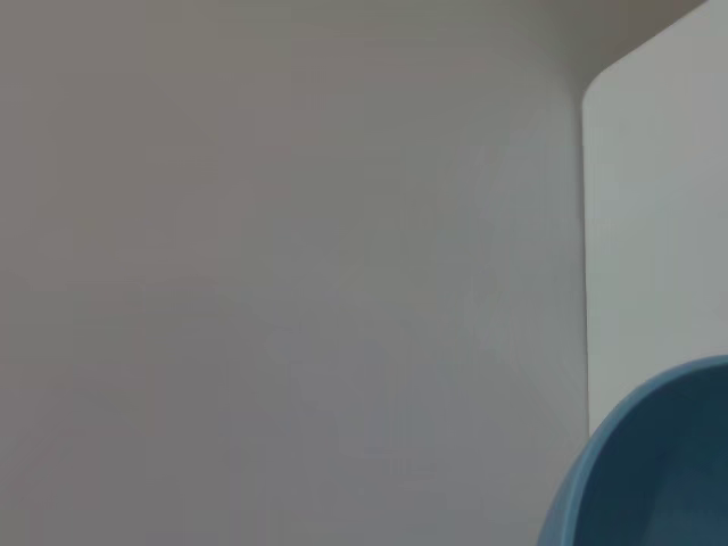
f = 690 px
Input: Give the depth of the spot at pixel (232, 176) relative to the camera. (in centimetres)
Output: 35.8
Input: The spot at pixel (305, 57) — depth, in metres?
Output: 0.428
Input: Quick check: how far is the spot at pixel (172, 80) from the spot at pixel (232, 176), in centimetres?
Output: 5.8
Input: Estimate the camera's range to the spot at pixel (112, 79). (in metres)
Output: 0.336
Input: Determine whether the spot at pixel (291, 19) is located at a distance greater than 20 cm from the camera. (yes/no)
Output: yes
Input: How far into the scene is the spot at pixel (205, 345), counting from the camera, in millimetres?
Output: 312
